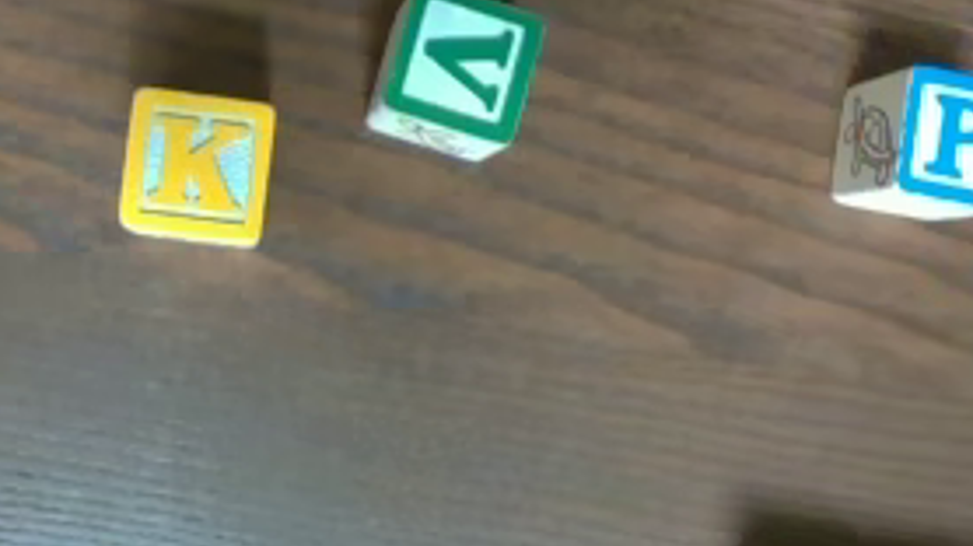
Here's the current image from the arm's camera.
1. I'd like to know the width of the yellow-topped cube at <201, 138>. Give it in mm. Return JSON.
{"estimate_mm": 29}
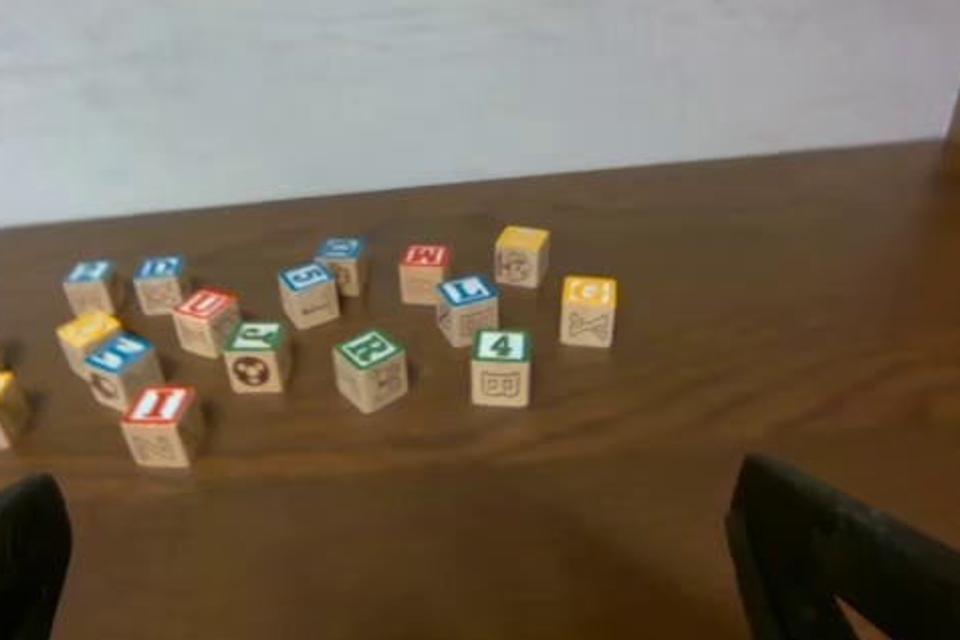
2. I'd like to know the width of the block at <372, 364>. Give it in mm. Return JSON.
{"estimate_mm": 43}
